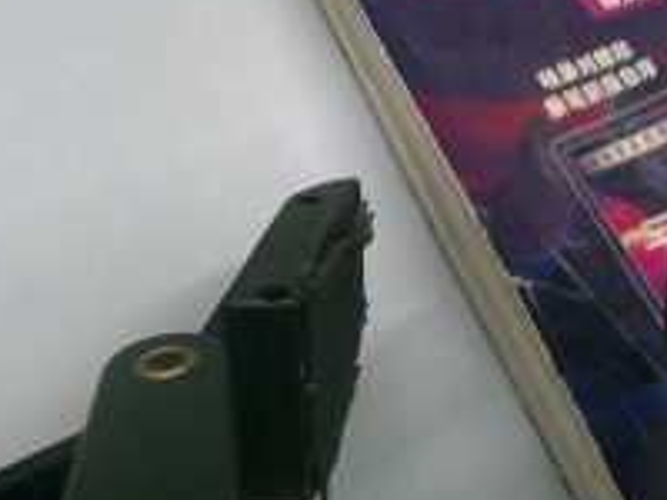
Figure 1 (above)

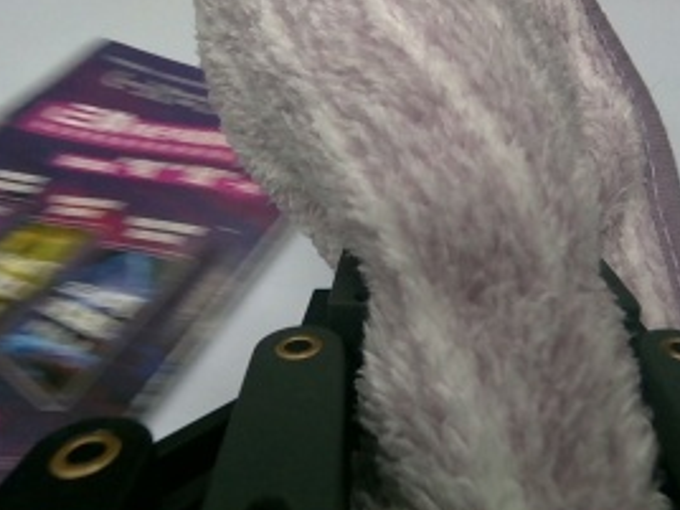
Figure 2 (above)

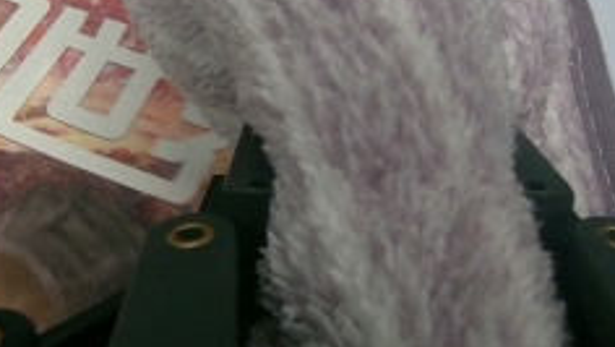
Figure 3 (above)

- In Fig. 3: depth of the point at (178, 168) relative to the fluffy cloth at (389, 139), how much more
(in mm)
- 62 millimeters
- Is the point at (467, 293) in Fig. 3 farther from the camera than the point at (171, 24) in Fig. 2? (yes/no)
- No
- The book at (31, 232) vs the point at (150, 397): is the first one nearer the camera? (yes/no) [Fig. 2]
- No
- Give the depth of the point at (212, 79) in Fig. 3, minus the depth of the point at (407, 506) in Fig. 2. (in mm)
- 26 millimeters
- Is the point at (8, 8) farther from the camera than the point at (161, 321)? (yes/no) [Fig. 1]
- Yes
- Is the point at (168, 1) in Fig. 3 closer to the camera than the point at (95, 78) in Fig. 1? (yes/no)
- Yes
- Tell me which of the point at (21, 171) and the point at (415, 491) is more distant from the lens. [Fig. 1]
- The point at (21, 171)
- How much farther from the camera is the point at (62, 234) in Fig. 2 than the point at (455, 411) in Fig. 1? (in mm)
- 141 millimeters
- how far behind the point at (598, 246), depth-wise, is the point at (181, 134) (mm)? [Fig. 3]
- 69 millimeters
